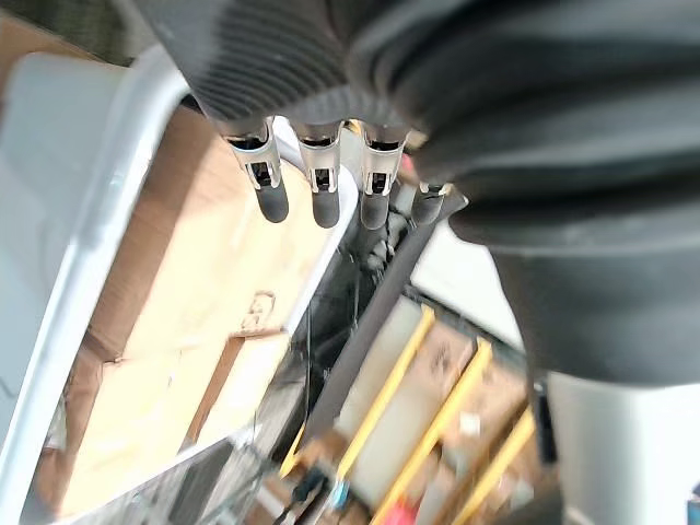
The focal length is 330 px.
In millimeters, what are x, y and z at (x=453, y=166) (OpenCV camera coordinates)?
(17, -20, 61)

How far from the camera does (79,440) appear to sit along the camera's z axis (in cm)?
32.6

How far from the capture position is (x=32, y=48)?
1.198 feet

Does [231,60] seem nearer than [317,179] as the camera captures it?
Yes

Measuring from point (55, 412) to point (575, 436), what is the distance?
1.498 ft

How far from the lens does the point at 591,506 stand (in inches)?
2.39

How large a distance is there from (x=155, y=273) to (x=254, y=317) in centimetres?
21.0

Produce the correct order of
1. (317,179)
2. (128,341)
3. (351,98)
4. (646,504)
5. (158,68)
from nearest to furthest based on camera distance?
(646,504) < (351,98) < (317,179) < (158,68) < (128,341)

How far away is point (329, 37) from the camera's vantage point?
60mm

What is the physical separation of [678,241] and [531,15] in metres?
0.04

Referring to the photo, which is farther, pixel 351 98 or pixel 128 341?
pixel 128 341

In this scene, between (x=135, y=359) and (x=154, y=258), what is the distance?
0.367 ft

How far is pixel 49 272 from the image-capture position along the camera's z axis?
282 millimetres

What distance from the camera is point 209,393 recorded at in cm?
52.2

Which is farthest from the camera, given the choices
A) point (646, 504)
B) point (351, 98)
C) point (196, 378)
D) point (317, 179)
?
point (196, 378)

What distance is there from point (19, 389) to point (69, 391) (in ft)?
0.14

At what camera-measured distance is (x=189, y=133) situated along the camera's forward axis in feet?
0.91

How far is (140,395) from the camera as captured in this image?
0.36m

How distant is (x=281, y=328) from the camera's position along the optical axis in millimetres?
604

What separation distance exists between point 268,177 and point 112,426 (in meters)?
0.37

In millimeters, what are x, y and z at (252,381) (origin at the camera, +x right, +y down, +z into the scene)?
(-194, 192, 588)

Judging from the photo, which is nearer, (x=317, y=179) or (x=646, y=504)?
(x=646, y=504)

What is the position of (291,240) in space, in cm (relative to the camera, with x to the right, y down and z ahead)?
(-9.9, -4.8, 47.0)
